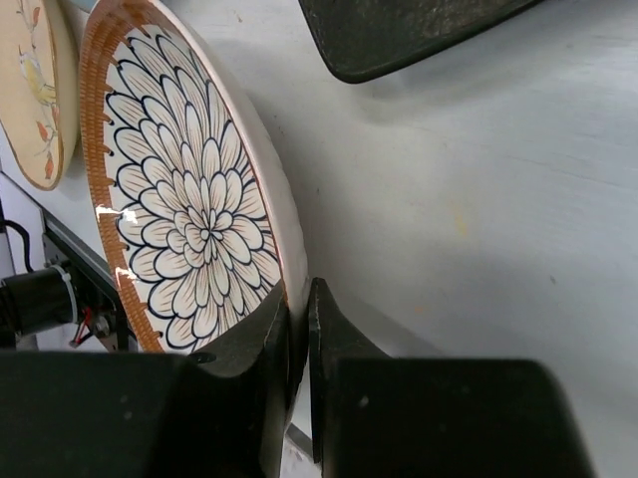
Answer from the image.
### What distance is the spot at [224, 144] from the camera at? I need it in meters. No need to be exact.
0.17 m from the camera.

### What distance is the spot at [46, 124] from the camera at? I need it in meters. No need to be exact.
0.36 m from the camera.

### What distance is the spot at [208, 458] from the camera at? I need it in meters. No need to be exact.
0.05 m from the camera.

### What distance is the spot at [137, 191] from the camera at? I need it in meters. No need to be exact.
0.24 m from the camera.

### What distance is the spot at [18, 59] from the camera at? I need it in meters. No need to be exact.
0.37 m from the camera.

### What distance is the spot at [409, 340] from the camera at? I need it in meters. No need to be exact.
0.16 m from the camera.

